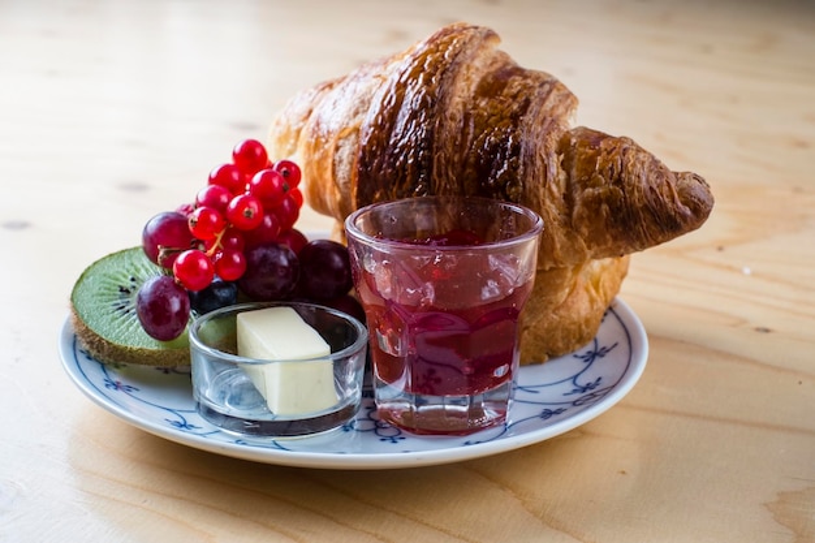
Looking at this photo, what's the depth of the white ceramic plate? (in inches) Tell me briefly. -> Approximately 20.9 inches.
Does the camera see the kiwi slice from a shorter distance than the spot at pixel (773, 241)? Reply YES or NO. -> YES.
please estimate depth for the glass of jam
(in inches) Answer in a sentence. -> I'd say 20.4 inches.
The small glass dish is less than 15 inches from camera, true? Reply YES or NO. -> NO.
depth of the flaky croissant crust
(in inches) Tell me briefly. -> Looks like 22.2 inches.
What is the distance between the camera and the spot at pixel (397, 112)? (in inches) Answer in a sentence. -> Its depth is about 22.6 inches.
